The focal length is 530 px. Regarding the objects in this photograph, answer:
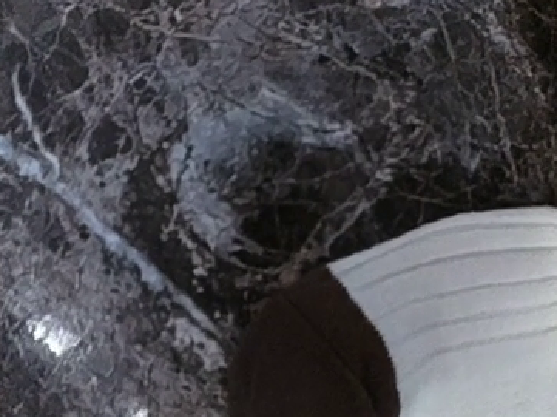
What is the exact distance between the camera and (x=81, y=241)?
0.112 meters

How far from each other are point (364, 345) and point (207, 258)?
0.038 meters

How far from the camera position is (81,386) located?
4.48 inches

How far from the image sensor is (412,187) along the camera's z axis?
0.377 feet

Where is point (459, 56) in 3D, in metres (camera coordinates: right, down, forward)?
(0.041, -0.035, 0.113)

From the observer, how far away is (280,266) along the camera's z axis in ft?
0.375

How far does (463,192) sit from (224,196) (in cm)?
5.4

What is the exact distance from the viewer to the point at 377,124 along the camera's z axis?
0.372 feet

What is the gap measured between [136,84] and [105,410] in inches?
2.91

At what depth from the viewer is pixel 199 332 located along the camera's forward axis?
0.114 meters

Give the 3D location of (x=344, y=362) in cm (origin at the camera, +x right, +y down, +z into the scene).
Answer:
(1.4, 3.2, 10.8)

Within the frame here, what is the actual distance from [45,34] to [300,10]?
57 mm

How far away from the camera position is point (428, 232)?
112 mm

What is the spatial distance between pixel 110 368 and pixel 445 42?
0.349ft

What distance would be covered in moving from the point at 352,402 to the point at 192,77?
77mm

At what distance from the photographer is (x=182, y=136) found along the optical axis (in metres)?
0.112

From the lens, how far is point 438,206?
0.379 feet

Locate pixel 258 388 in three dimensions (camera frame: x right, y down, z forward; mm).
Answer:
(-5, 38, 109)
